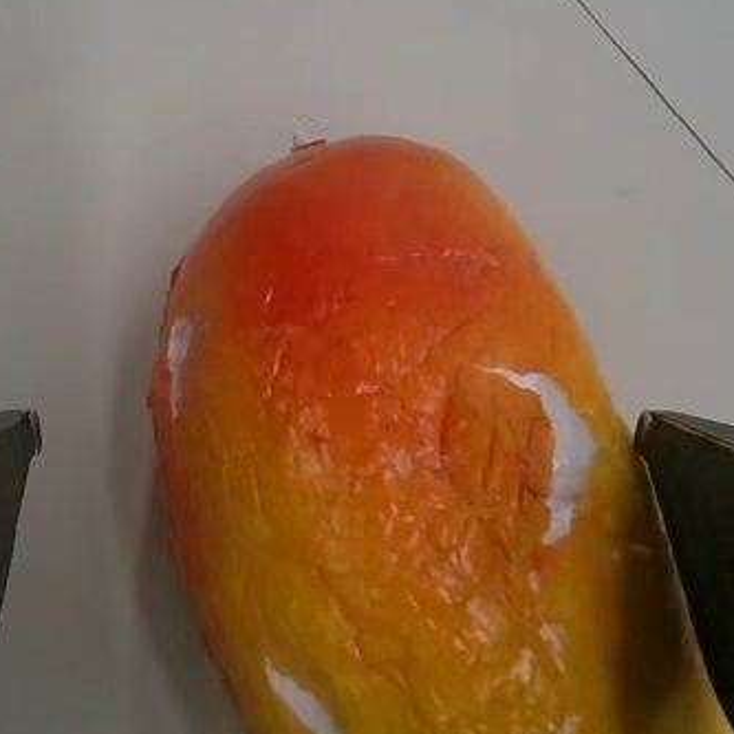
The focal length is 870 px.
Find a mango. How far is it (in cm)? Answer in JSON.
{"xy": [428, 536], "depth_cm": 7.6}
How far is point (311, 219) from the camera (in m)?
0.090
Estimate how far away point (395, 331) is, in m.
0.082
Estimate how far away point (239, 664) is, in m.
0.078
